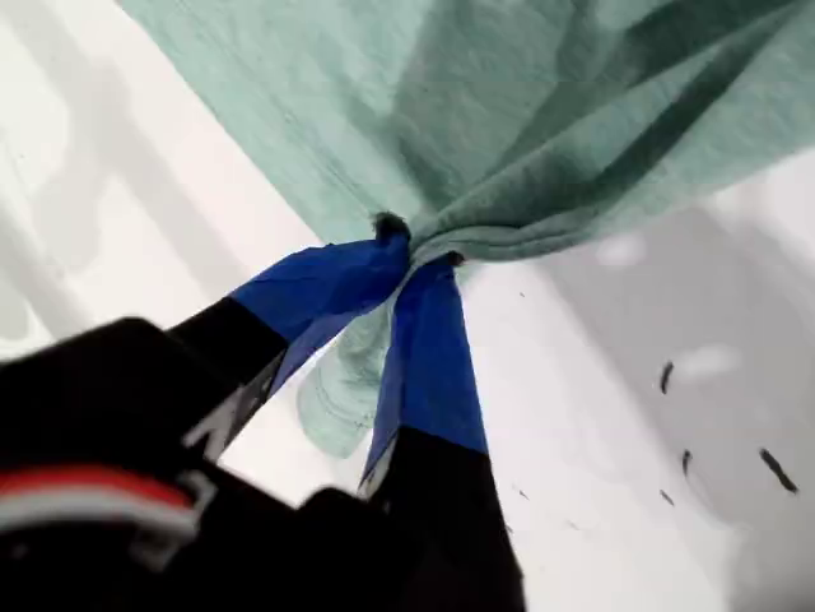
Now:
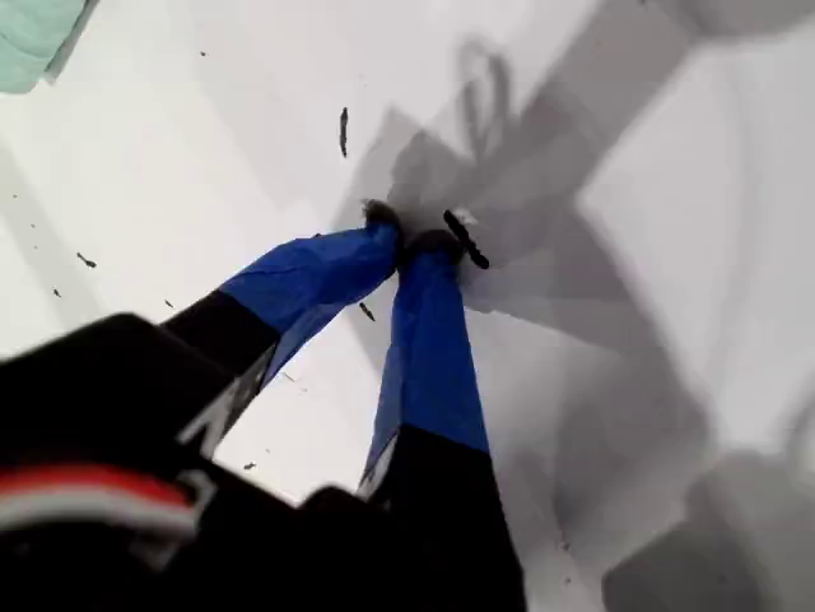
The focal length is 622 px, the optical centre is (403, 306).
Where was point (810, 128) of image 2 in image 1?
out of view
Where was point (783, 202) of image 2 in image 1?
out of view
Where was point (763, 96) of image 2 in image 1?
out of view
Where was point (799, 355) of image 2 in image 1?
out of view
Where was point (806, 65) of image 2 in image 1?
out of view
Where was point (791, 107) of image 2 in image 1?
out of view
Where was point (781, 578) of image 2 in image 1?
out of view
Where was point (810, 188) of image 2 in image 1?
out of view
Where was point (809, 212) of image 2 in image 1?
out of view
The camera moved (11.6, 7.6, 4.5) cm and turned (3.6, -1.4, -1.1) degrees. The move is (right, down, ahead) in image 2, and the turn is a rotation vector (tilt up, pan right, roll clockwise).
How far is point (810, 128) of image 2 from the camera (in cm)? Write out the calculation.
Match in image 1: out of view, so can't triangulate
Estimated depth ~ 9.9 cm
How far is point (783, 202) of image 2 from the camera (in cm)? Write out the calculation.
Match in image 1: out of view, so can't triangulate
Estimated depth ~ 10.6 cm
